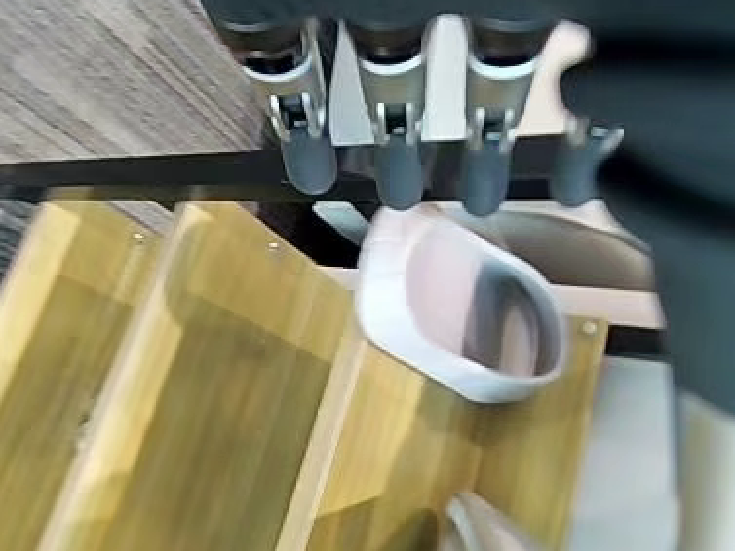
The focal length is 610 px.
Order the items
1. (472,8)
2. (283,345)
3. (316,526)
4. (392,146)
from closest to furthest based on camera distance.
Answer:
(472,8), (392,146), (316,526), (283,345)

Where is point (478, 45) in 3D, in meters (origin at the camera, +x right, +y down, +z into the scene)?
(0.021, -0.042, 0.112)

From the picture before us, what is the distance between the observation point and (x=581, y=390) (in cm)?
45.6

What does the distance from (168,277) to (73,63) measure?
33.8 cm

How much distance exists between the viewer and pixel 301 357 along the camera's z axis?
1.757 feet

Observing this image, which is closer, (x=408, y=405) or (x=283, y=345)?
(x=408, y=405)

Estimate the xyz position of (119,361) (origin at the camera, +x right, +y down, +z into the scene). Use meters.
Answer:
(-0.160, 0.058, 0.436)

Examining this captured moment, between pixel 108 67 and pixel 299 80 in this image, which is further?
pixel 108 67

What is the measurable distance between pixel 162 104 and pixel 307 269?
0.33 m

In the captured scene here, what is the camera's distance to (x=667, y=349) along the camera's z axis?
2.94 inches

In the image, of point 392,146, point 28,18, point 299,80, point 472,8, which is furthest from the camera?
point 28,18

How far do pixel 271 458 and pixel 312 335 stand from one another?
0.11m

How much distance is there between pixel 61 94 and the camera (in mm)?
665

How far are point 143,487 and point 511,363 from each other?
0.866 ft

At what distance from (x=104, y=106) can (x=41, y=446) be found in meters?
0.35

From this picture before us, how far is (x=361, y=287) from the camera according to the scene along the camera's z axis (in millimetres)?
311

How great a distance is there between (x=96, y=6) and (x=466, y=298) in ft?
1.74

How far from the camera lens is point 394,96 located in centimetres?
14.5

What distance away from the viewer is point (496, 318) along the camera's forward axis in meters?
0.40

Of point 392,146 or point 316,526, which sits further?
point 316,526

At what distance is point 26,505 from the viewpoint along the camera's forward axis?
553 mm

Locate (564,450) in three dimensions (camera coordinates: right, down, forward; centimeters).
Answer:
(15.2, 13.7, 44.6)

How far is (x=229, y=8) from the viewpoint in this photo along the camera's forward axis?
0.09 m
